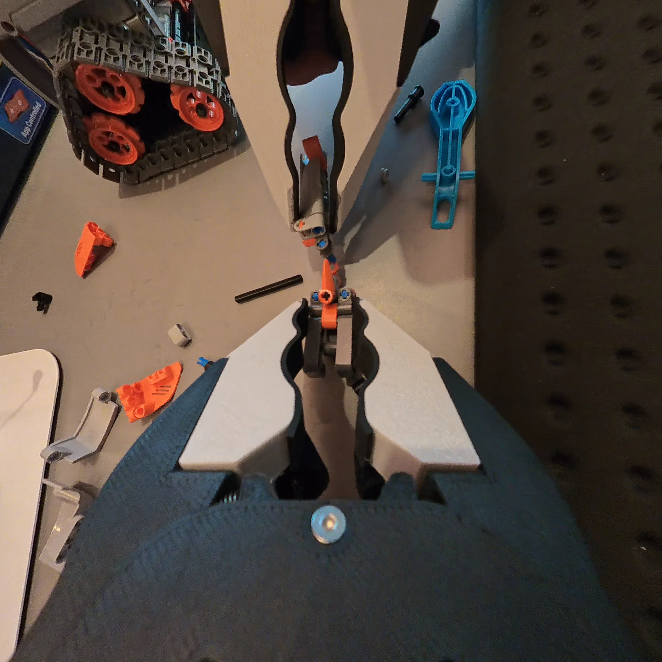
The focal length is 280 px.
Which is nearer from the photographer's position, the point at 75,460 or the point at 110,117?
the point at 75,460

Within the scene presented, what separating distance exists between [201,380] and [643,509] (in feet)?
0.517

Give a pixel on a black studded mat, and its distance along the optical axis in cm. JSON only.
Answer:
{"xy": [573, 250], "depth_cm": 12.3}

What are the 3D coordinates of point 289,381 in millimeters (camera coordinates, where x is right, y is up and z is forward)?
(-13, -15, 85)

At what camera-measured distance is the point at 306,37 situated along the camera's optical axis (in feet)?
0.423

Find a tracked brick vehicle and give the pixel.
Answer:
(143, 100)

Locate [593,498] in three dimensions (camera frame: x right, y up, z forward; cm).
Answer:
(9.6, -6.1, 10.2)

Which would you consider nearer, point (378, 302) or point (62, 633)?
point (62, 633)

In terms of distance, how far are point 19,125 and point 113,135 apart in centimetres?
16.0

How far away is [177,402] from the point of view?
78 mm

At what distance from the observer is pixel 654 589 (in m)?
0.092

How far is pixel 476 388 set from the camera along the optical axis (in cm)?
13.3

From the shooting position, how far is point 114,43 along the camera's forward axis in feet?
0.554

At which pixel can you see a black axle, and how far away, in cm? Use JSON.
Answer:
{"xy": [268, 288], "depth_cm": 17.7}

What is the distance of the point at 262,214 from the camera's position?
19.8 centimetres

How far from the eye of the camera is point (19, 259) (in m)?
0.255

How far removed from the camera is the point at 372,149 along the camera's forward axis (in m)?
0.126

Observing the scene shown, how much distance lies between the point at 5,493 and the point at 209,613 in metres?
0.267

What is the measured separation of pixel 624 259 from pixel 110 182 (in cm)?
36.1

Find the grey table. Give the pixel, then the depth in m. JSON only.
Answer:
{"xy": [186, 222], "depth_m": 0.215}

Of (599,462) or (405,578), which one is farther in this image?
(599,462)
